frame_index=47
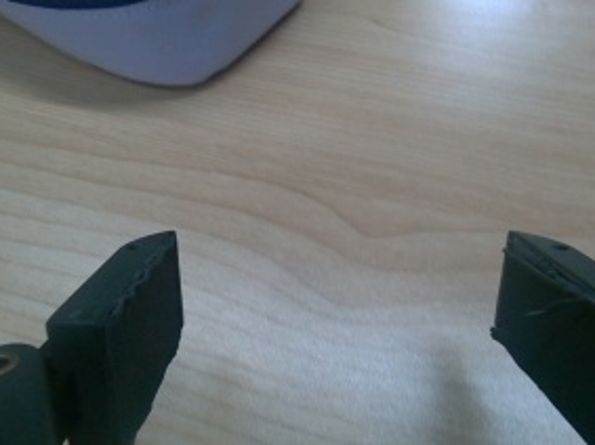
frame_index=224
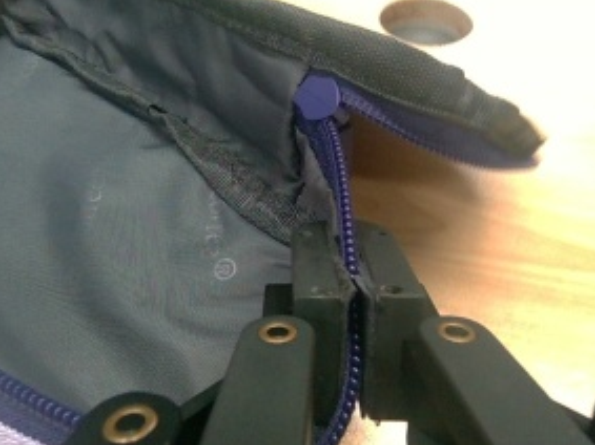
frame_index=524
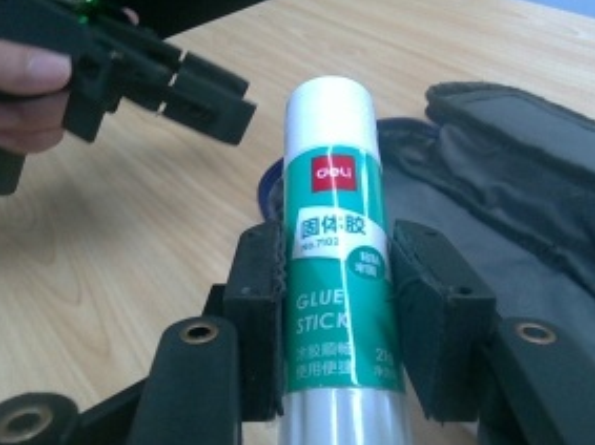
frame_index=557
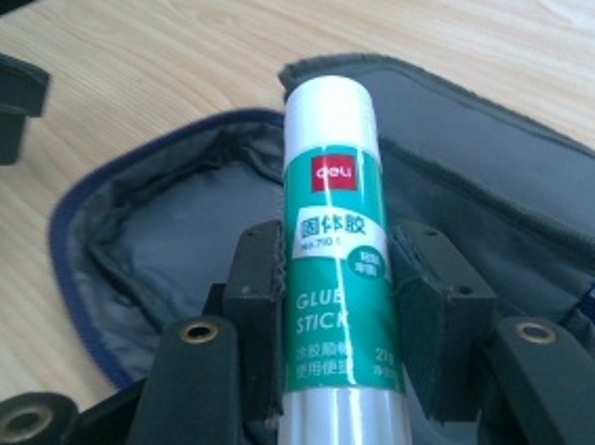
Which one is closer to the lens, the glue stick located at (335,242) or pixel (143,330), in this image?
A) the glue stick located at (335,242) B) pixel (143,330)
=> A
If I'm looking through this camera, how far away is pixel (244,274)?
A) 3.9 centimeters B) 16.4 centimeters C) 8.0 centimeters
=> C
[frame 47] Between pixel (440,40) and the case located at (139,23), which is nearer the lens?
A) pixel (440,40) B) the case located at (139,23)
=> B
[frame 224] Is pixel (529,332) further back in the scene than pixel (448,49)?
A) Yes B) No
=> B
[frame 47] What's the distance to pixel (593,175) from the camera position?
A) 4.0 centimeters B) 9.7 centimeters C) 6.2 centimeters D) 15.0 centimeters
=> D
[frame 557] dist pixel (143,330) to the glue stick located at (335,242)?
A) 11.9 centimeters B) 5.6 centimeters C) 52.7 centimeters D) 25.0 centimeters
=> A
